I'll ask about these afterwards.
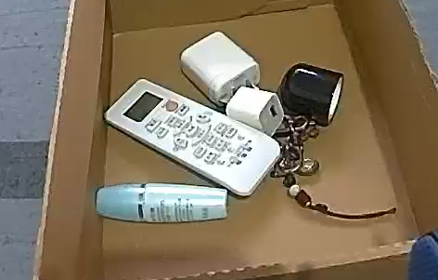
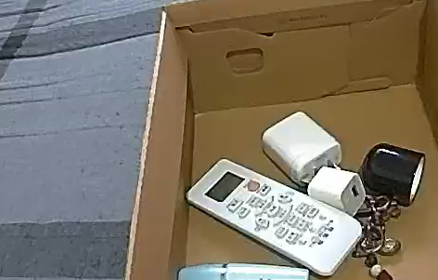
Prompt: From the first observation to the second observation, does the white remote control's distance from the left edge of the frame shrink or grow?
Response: grow

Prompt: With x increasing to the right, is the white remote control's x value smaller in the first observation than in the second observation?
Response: yes

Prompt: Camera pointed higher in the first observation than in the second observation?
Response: no

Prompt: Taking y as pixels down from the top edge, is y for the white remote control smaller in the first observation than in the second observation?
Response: yes

